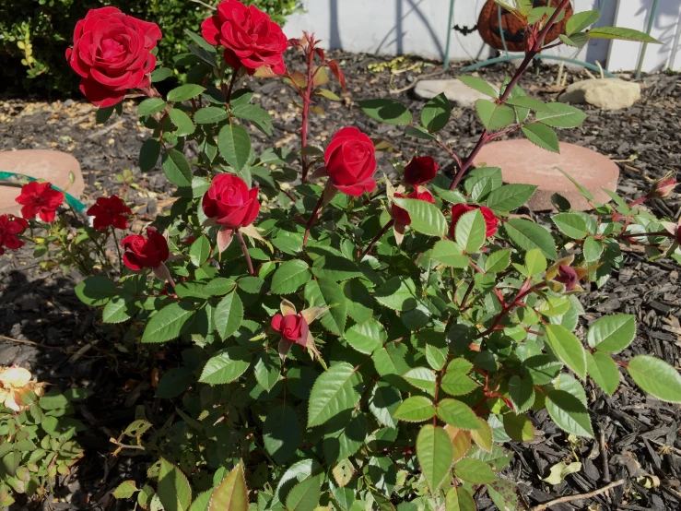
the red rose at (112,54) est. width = 0.07m
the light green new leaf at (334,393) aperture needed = 0.04m
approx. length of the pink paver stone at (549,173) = 0.25m
